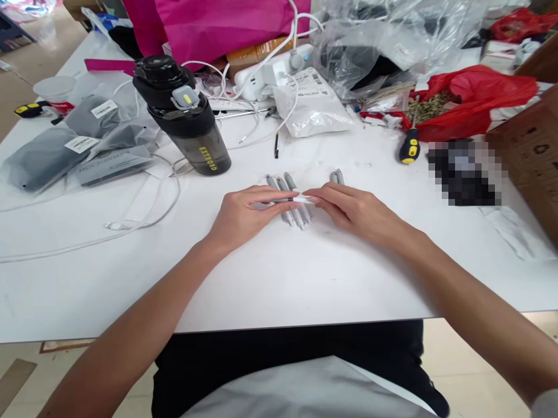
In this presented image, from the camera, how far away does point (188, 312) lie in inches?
12.19

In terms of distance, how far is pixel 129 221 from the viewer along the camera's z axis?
14.19 inches

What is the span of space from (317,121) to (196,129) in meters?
0.247

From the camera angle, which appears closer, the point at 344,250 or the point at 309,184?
the point at 344,250

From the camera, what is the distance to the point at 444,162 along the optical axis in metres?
0.426

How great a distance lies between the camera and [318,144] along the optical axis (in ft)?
1.504

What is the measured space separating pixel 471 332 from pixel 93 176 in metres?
0.666

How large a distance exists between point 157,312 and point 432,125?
2.080 ft

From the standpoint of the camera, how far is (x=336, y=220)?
0.299m

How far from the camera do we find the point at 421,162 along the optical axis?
44.5 cm

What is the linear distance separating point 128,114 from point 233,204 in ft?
1.241

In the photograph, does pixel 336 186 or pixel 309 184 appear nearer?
pixel 336 186

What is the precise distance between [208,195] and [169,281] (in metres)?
0.205

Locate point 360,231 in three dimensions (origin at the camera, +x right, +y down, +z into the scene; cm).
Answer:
(11.1, 4.0, 28.7)

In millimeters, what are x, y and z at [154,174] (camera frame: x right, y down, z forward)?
(-249, -92, 408)

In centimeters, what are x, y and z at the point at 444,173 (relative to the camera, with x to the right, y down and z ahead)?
(33.0, -9.5, 42.3)

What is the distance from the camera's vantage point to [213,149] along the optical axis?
1.184ft

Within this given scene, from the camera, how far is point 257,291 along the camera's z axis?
0.317 m

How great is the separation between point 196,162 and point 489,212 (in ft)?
1.796

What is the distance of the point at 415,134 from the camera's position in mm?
440

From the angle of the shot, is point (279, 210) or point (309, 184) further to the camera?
point (309, 184)
